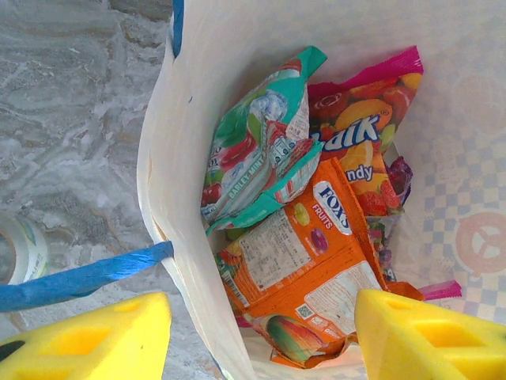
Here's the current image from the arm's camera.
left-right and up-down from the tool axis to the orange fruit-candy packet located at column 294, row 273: Right: 2.6 cm, down: 9.0 cm
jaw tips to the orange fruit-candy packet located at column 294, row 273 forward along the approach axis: 12.1 cm
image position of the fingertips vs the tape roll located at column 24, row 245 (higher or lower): Lower
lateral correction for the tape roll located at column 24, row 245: Left
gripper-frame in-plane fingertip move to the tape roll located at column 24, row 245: Left: 21.6 cm, down: 9.5 cm
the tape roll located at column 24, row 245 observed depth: 28.0 cm
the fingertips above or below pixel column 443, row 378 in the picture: Above
